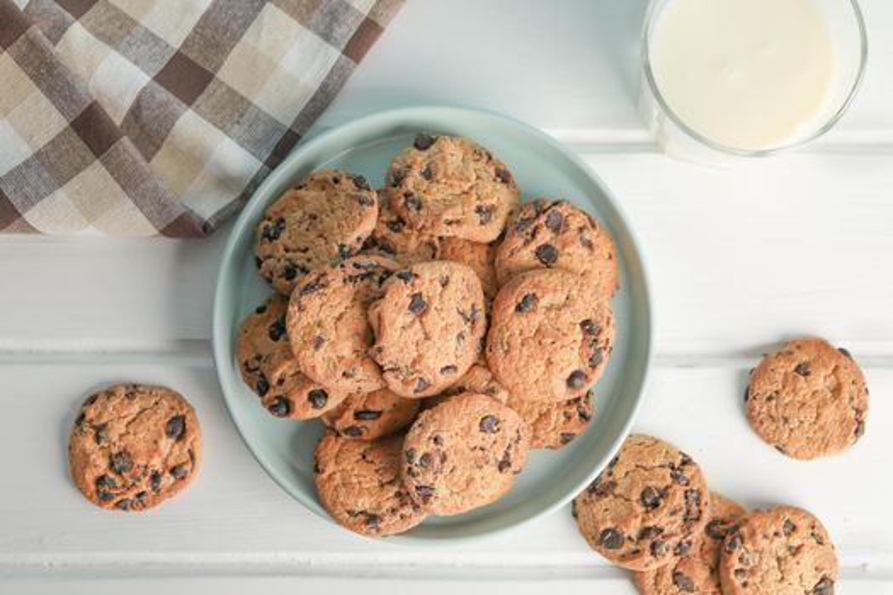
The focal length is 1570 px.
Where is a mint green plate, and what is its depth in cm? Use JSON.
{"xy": [531, 179], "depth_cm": 73.5}
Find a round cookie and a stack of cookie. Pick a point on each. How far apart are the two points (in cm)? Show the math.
Round cookie: pixel (645, 505), depth ≈ 74.0 cm
Stack of cookie: pixel (429, 328), depth ≈ 67.7 cm
Difference in the image plane ≈ 13.2 cm
Depth difference = 74.0 - 67.7 = 6.3 cm
Distance = √(difference in the image plane² + depth difference²) = √(13.2² + 6.3²) = 14.6 cm
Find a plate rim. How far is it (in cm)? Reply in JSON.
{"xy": [443, 121], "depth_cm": 72.7}
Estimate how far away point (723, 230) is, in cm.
76.1
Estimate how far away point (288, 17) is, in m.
0.754
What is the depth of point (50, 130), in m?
0.743
